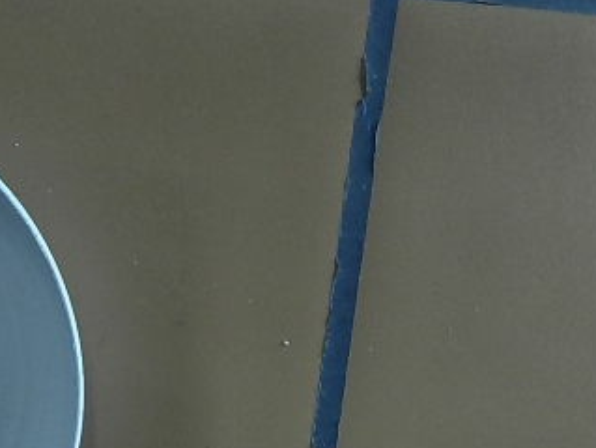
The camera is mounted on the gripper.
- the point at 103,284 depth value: 33.3 cm
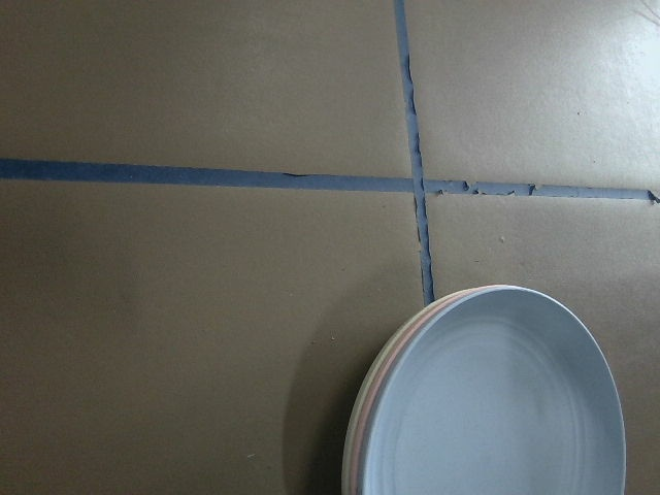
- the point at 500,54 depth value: 40.3 cm
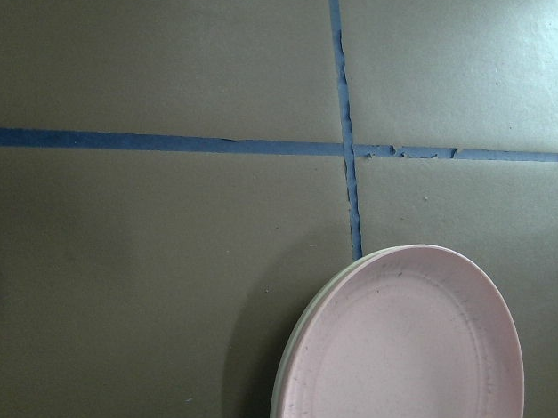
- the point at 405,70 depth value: 36.2 cm
